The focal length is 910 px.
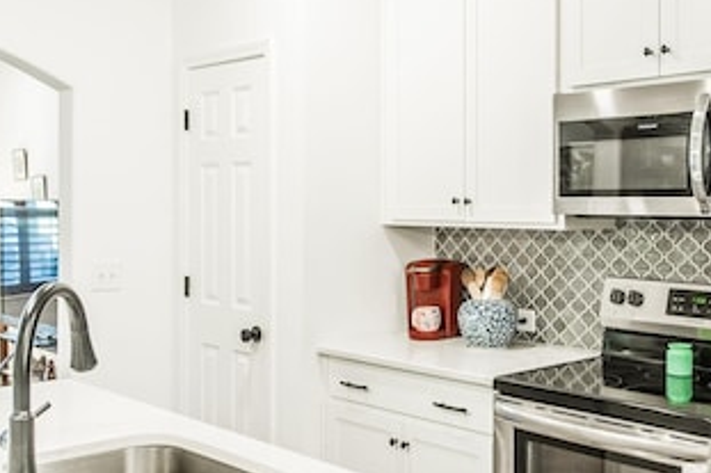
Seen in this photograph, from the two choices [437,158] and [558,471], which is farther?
[437,158]

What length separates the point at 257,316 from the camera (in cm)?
365

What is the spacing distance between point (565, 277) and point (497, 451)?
843 mm

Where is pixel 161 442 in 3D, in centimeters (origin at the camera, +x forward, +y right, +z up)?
(222, -45, -48)

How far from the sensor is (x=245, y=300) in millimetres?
3728

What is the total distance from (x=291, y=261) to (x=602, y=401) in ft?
4.74

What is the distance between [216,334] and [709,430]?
2234mm

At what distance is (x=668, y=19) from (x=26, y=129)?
6.37m

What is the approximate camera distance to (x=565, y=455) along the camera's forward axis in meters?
2.57

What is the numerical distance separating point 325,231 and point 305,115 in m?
0.45

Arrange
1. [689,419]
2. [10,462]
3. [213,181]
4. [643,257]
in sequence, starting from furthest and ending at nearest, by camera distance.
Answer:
[213,181]
[643,257]
[689,419]
[10,462]

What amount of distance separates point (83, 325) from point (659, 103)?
1.73 metres

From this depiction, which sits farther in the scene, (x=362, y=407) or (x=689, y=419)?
(x=362, y=407)

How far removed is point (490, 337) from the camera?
3.32 meters

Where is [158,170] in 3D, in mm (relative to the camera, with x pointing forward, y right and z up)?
(4156, -858, 295)

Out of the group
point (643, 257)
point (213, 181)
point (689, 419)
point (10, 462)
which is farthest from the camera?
point (213, 181)

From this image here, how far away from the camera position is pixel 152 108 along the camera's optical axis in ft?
13.6

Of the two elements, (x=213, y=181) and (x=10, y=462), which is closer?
(x=10, y=462)

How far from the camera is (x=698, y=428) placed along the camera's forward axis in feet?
7.33

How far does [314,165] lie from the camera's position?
3.50 meters

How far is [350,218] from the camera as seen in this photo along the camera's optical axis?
361 centimetres

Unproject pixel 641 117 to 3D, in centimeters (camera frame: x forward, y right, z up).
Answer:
(268, 87, 36)

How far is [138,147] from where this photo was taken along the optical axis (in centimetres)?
410
